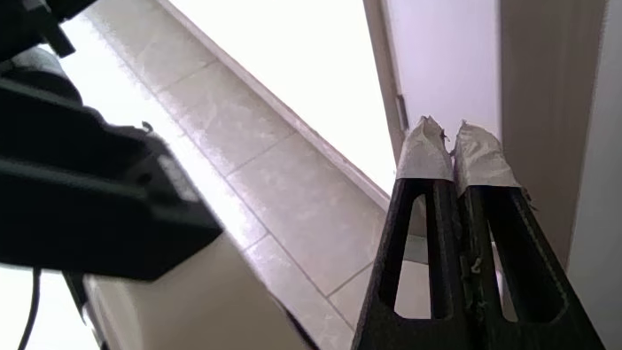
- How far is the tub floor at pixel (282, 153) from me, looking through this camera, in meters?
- I'd need a view that shows the tub floor, and this one doesn't.
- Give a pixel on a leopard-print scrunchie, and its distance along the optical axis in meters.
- I can't tell, because I don't see any leopard-print scrunchie.
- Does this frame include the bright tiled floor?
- yes
